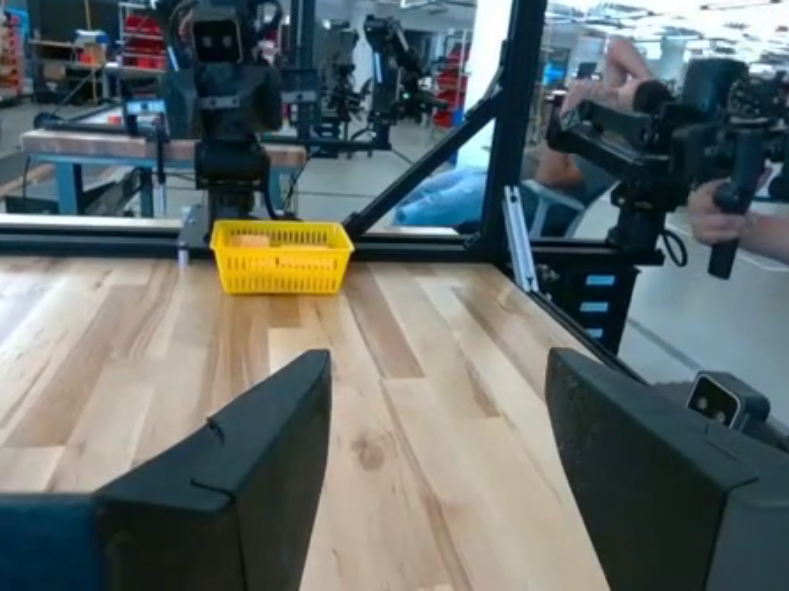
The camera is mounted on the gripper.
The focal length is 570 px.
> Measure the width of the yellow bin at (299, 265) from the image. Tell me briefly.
The yellow bin at (299, 265) is approximately 14.3 cm in width.
